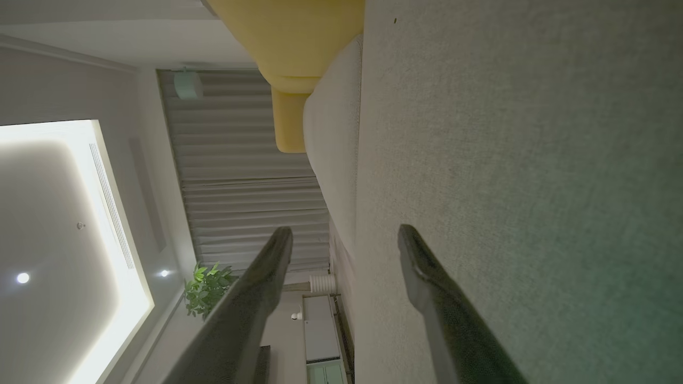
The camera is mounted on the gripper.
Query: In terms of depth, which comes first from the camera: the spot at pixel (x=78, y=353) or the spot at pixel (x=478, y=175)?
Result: the spot at pixel (x=478, y=175)
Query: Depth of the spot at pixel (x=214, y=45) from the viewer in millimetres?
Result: 2052 millimeters
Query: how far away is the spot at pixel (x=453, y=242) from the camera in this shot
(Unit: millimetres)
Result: 154 millimeters
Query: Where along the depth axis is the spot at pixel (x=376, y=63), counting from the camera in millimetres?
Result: 273 millimeters
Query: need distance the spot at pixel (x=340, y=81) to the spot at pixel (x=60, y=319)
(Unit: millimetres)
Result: 3161 millimeters
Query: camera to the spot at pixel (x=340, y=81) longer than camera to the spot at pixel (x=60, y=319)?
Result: nope
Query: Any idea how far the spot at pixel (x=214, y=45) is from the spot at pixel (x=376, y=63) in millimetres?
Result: 2378 millimeters
